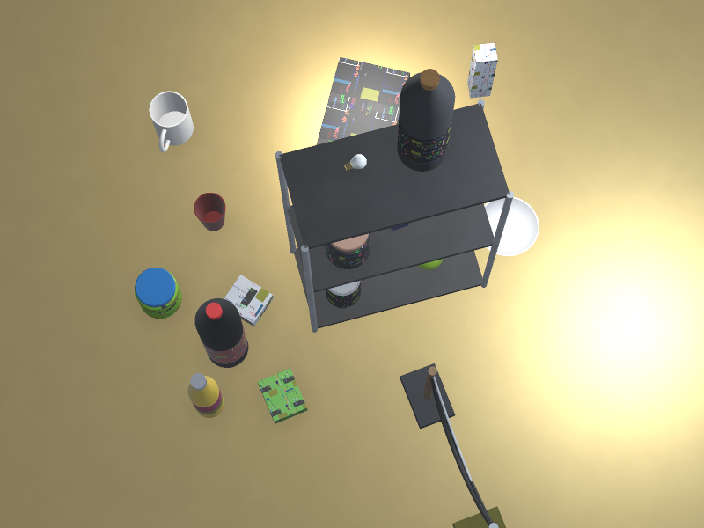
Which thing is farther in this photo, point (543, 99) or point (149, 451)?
point (543, 99)

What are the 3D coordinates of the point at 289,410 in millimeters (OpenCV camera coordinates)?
(-127, 299, 3115)

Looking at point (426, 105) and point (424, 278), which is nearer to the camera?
point (426, 105)

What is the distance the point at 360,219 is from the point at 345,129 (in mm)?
646

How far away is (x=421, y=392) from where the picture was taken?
3.136 m

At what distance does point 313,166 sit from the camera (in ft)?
8.739

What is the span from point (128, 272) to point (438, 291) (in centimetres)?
65.7

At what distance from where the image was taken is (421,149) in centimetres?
255.4

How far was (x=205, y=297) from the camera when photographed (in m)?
3.210

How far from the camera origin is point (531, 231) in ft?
10.613

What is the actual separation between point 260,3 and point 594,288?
0.970 meters

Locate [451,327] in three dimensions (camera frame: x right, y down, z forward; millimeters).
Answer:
(209, 133, 3190)

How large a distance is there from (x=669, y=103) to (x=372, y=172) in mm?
953

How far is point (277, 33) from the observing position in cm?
337.8

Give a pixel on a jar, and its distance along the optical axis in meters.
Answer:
(157,293), 3.110 meters

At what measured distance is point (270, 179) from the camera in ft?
10.769

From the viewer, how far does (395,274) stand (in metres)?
3.210

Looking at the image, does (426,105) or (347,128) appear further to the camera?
(347,128)
